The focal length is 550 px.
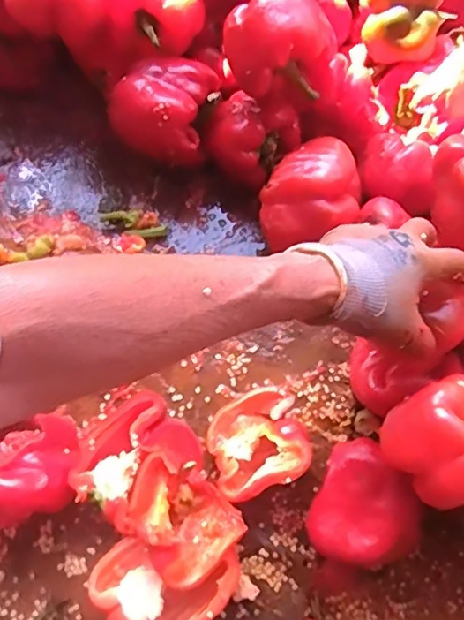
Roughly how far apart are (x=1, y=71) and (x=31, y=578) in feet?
1.746

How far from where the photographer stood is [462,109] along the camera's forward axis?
54.7cm

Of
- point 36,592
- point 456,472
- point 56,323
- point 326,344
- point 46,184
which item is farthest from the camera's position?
point 46,184

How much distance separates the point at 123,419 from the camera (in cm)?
46.7

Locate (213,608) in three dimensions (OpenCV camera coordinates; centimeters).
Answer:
(-1.4, 21.8, 41.2)

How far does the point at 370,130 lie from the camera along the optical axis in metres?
0.554

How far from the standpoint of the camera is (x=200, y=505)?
44.8cm

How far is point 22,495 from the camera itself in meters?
0.433

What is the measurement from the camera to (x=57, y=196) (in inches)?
23.53

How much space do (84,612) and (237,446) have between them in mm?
176

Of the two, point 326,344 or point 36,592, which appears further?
point 326,344

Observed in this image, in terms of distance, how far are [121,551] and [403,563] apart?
0.781 ft

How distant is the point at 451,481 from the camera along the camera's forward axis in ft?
1.223

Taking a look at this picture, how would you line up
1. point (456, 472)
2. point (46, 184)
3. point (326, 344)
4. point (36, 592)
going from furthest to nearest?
point (46, 184), point (326, 344), point (36, 592), point (456, 472)

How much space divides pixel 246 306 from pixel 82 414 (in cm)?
27.1

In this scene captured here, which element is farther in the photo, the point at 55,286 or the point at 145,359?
the point at 145,359

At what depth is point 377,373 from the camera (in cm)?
47.4

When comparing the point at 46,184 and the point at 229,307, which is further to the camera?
the point at 46,184

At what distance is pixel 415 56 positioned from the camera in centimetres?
54.5

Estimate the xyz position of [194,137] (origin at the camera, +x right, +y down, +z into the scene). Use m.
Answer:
(-0.037, -0.169, 0.539)

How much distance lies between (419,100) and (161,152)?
267mm

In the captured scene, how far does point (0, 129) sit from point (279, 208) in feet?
1.169

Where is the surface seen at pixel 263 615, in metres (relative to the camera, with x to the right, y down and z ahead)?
(0.025, 0.244, 0.449)
